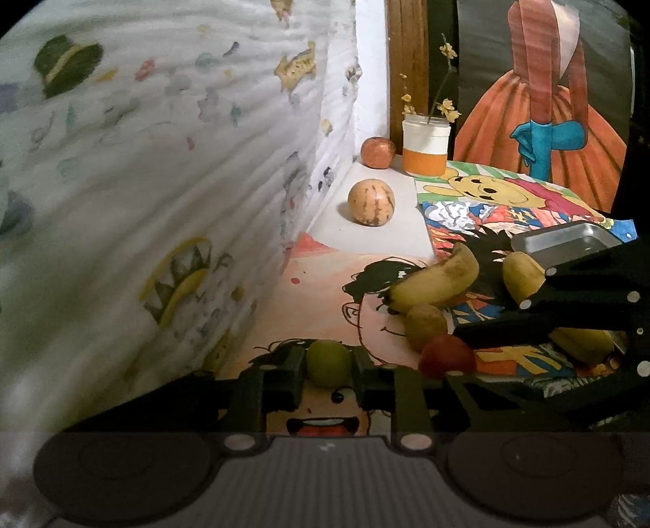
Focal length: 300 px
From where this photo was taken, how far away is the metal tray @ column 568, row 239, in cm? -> 28.3 cm
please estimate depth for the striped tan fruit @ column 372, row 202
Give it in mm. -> 302 mm
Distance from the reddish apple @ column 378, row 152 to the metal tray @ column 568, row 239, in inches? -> 13.5 in
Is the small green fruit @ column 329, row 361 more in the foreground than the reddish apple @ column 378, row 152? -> yes
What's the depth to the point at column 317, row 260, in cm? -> 25.1 cm
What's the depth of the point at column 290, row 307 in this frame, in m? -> 0.205 m
